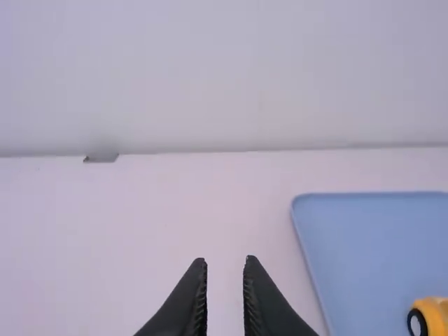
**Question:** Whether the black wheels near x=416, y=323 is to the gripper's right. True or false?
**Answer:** True

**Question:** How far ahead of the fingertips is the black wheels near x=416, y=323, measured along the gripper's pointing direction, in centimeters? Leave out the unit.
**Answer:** 9.8

